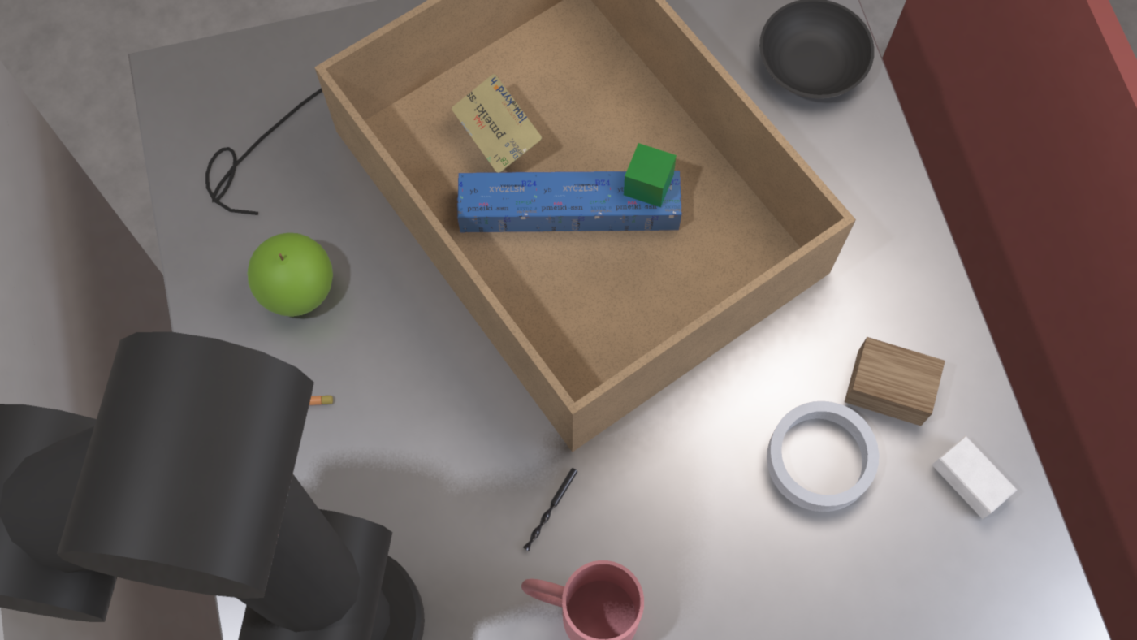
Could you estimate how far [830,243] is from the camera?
3.731 feet

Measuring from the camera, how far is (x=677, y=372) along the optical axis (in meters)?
1.178

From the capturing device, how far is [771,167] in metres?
1.196

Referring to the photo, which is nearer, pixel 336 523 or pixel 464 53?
pixel 336 523

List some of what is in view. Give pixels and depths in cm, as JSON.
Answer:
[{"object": "box", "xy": [559, 203], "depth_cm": 122.0}, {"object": "mug", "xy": [594, 601], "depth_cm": 112.6}]

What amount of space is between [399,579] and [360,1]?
158.4 centimetres

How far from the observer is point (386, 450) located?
117.7 cm

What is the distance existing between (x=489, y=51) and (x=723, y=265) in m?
0.326

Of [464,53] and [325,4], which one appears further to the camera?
[325,4]

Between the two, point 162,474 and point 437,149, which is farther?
point 437,149

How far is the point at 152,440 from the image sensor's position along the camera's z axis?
0.567 metres

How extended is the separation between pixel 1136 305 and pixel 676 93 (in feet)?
1.610

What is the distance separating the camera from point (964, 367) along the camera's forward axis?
3.951 ft

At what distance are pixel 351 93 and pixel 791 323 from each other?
18.41 inches

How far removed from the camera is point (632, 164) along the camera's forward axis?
119.3cm

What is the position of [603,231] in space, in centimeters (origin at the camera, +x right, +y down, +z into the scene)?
(3.4, -8.4, 124.9)

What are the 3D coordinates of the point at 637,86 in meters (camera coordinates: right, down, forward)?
(0.069, -0.233, 1.305)

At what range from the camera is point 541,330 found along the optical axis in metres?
1.214
